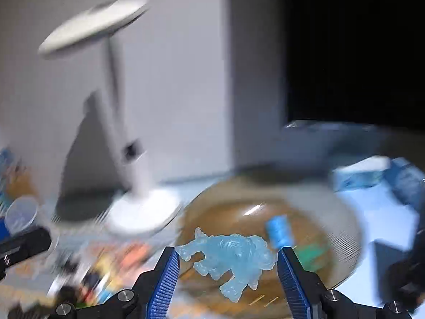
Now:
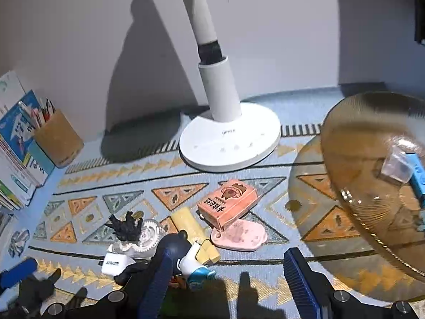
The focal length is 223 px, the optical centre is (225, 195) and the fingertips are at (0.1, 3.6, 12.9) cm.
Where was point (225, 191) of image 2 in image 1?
[132, 247]
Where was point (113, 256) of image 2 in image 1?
[55, 286]
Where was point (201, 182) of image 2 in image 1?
[120, 241]
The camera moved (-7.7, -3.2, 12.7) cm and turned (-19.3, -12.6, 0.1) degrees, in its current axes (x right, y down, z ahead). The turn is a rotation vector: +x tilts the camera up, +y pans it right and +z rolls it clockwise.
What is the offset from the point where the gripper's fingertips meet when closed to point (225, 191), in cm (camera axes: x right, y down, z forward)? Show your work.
Match in image 1: (132, 247)
Lens distortion: too large to triangulate
Estimated depth ≈ 24.5 cm
Right of the camera = (x - centre x) · depth / focal length = (225 - 225) · 24.5 / 223 = 0.0 cm
Down from the camera = (y - centre y) · depth / focal length = (191 - 195) · 24.5 / 223 = -0.4 cm
Offset = (right, down, depth) - fingertips = (0.0, -0.4, 24.5) - (0.1, 3.6, 12.9) = (-0.1, -4.0, 11.6) cm
If I closed now, would that point be between the fingertips? no
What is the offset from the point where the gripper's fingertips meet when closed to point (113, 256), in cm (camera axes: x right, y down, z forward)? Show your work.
Match in image 1: (55, 286)
Lens distortion: too large to triangulate
Estimated depth ≈ 21.9 cm
Right of the camera ≈ -12.6 cm
Down from the camera ≈ 6.8 cm
Offset = (right, down, depth) - fingertips = (-12.6, 6.8, 21.9) - (0.1, 3.6, 12.9) = (-12.7, 3.2, 9.0) cm
If I closed now, would that point be between the fingertips? no
